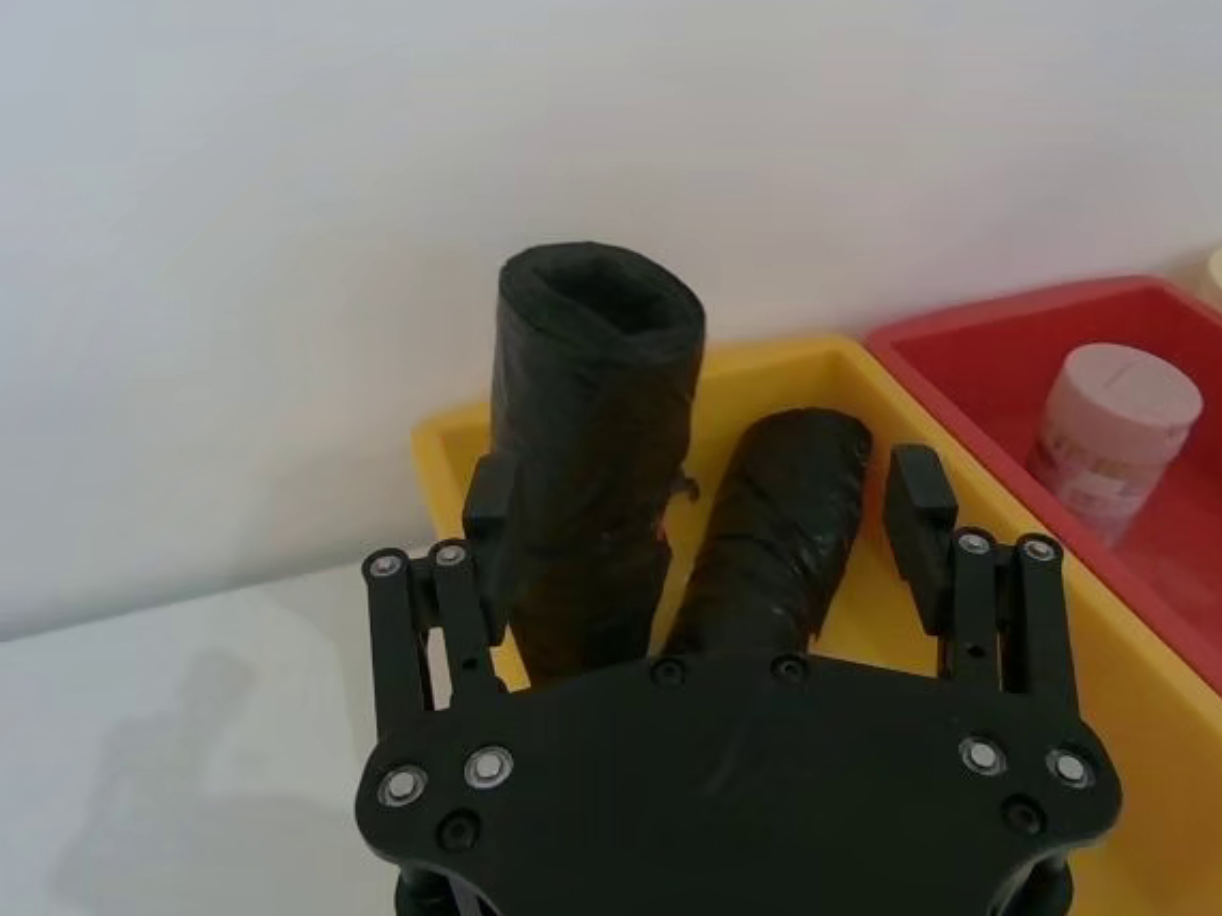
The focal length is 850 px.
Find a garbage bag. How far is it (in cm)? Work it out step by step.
Position in the image: (786, 510)
Endpoints: (711, 517), (843, 562)
Apparent size = sqrt((843 - 711)^2 + (562 - 517)^2) = 139 px
Physical size: about 5.0 cm
Depth = focal length * physical size / apparent size = 850 * 5.0 / 139 = 30.6 cm
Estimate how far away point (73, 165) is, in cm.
19.7
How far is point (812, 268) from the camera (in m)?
0.326
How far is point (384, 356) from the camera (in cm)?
26.5
